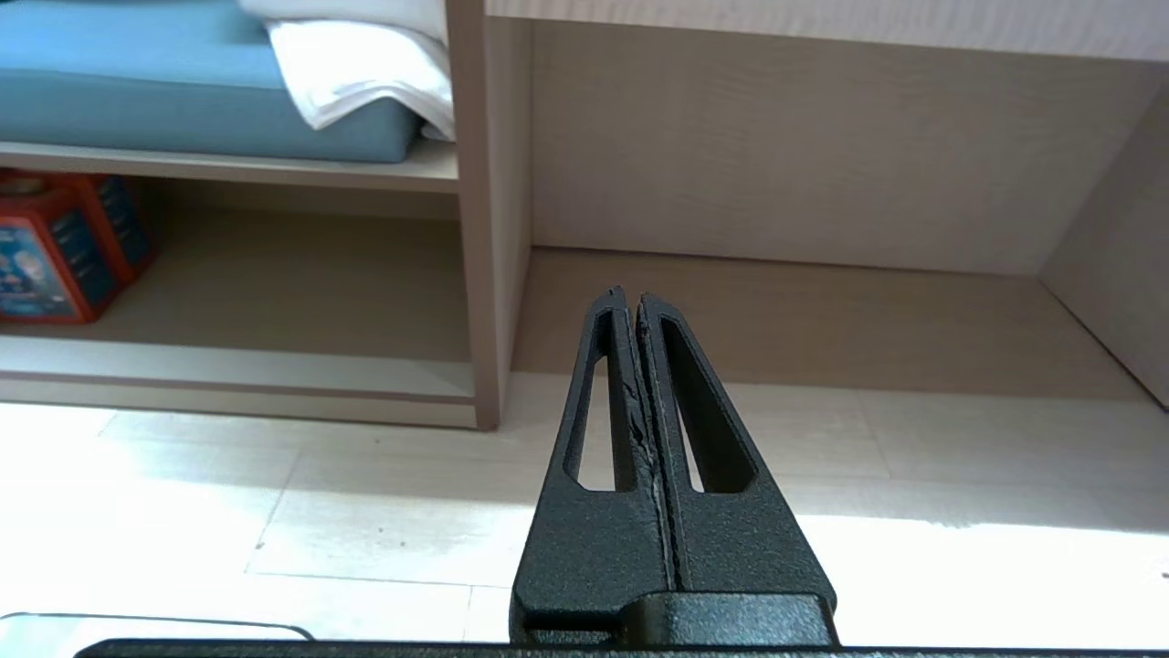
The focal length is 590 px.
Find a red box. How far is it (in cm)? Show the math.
Position in the image: (58, 281)
Edges: (60, 188), (60, 323)
Span in the image = 323 - 188 = 135 px
Actual span ≈ 21.0 cm
Distance = focal length * actual span / span in the image = 590 * 21.0 / 135 = 91.8 cm
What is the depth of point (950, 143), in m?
1.130
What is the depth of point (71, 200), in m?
0.892
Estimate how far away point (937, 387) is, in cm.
104.2
